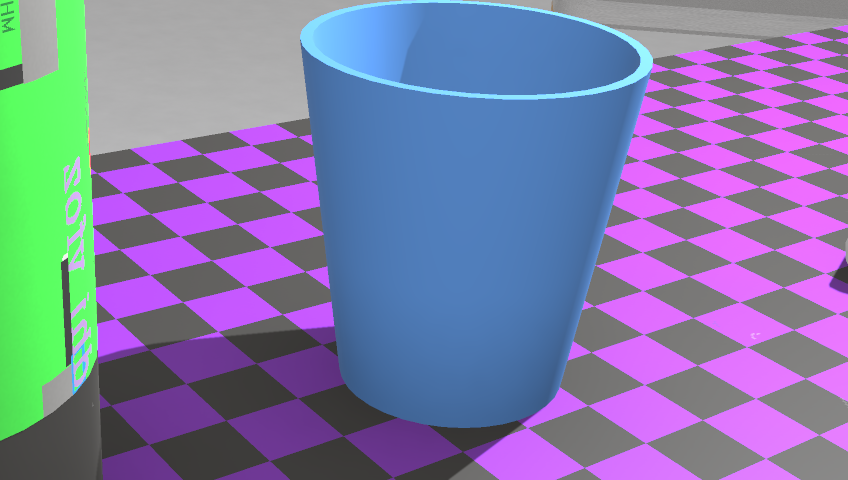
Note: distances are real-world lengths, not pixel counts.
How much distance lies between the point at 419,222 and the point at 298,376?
0.233 ft

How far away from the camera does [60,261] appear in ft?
0.828

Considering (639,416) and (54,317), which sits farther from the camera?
(639,416)

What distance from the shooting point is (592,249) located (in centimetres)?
33.2

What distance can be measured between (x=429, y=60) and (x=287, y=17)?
278.2 cm

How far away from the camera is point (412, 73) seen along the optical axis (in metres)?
0.369

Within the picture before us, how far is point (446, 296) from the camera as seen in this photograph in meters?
0.319

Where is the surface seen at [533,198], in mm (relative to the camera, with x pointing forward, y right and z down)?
(307, 25, -9)

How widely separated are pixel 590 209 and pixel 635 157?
218 mm

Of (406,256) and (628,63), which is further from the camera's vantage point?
(628,63)

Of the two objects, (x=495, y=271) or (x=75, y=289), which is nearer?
(x=75, y=289)

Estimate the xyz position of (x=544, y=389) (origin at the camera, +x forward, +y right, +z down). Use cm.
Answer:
(34.6, 3.1, 3.9)

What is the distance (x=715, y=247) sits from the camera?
455mm

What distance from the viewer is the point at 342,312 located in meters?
0.342

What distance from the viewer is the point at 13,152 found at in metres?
0.233

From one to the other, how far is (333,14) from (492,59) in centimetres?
4.9

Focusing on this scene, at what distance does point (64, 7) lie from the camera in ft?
0.784
